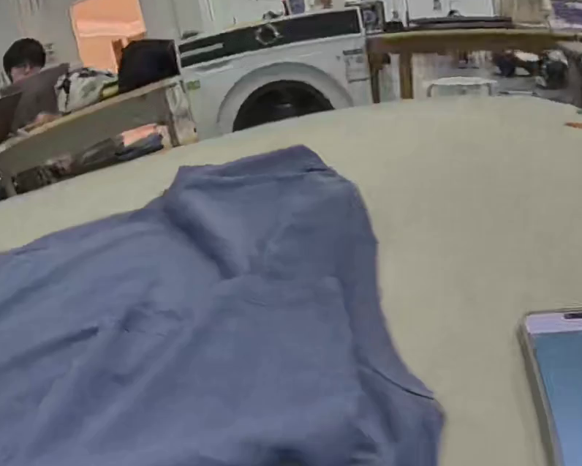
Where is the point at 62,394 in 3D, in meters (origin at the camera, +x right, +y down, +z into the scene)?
(-0.147, 0.094, 0.225)

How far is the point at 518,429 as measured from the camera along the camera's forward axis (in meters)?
0.151

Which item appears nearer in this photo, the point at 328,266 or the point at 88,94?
the point at 328,266

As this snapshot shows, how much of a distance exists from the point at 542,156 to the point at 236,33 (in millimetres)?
1048

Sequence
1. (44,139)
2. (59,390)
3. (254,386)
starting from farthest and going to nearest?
1. (44,139)
2. (59,390)
3. (254,386)

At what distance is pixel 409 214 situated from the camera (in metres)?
0.372

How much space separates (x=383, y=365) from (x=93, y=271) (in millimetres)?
306

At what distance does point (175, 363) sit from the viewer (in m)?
0.234

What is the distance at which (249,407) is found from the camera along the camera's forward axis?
189mm

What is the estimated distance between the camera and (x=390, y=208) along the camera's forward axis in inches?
15.50

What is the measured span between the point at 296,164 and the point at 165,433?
341 mm

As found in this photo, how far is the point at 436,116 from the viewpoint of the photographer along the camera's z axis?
77.3cm

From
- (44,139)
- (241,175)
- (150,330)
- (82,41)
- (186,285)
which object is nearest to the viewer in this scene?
(150,330)

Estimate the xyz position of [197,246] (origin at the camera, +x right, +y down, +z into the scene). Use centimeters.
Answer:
(-8.5, 1.1, 37.7)

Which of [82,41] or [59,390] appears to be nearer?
[59,390]

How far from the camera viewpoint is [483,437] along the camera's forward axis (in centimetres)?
15.3

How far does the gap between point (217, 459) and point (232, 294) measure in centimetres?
13.5

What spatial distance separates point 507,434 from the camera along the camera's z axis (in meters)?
0.150

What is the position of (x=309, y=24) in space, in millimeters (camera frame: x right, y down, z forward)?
(42, -657, 1218)

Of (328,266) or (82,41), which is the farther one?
(82,41)

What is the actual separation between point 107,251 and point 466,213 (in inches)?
14.27

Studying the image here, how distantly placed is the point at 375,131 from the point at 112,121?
0.954 meters

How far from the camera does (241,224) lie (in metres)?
0.364
